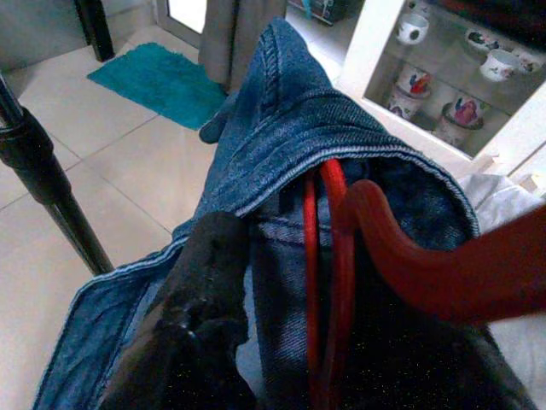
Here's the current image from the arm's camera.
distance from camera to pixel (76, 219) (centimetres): 29.5
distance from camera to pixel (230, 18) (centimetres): 97.7
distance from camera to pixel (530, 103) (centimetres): 50.0
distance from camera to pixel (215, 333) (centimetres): 6.1
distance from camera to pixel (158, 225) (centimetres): 95.8
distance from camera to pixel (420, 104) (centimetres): 66.8
